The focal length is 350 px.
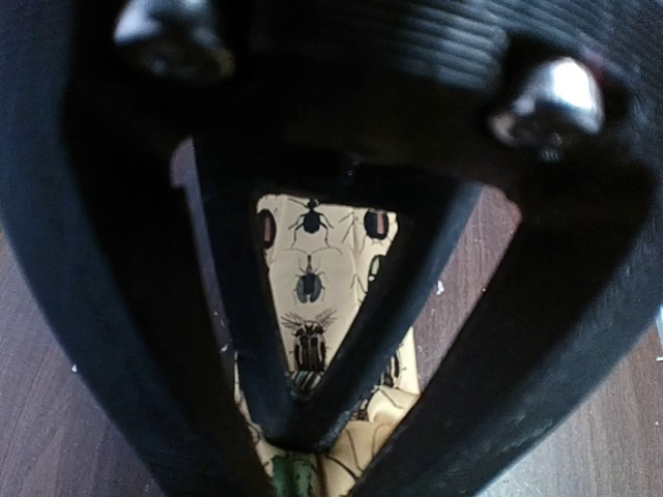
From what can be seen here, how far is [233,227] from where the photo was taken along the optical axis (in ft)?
0.23

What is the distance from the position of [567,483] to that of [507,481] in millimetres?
25

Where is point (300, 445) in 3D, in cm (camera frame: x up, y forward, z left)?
(-5.0, 8.3, 1.0)

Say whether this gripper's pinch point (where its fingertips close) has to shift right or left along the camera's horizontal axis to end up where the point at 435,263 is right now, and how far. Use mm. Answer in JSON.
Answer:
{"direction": "right", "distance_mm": 20}

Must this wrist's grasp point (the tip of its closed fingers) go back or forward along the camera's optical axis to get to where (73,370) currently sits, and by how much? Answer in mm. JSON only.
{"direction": "forward", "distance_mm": 27}

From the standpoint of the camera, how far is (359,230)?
0.498 ft

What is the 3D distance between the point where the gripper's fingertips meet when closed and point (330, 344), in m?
0.04

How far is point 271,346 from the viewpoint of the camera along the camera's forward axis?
0.08m

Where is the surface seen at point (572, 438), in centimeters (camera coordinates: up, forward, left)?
(-6.8, 10.0, -8.8)

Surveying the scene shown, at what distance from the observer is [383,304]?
0.08 metres

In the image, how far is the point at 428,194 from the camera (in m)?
0.07

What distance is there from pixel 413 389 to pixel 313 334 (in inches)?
1.58

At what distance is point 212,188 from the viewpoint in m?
0.07

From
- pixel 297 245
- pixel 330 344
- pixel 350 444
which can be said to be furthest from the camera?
pixel 297 245

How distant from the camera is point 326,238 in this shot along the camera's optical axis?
147 mm

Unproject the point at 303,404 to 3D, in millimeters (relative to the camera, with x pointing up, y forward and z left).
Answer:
(-36, 81, 9)

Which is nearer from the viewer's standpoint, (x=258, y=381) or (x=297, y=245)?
(x=258, y=381)

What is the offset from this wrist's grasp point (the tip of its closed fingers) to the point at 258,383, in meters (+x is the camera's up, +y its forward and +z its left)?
(0.024, -0.016, 0.020)

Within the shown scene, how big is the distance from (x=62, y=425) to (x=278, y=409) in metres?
0.11

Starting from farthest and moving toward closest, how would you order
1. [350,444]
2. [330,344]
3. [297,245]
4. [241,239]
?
1. [297,245]
2. [330,344]
3. [350,444]
4. [241,239]

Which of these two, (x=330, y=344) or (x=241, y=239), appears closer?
(x=241, y=239)

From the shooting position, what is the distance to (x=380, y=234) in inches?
6.00

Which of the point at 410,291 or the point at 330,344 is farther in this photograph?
the point at 330,344

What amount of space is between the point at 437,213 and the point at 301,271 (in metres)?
0.08

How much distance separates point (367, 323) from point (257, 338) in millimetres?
25

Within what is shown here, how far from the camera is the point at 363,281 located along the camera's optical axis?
0.14 metres
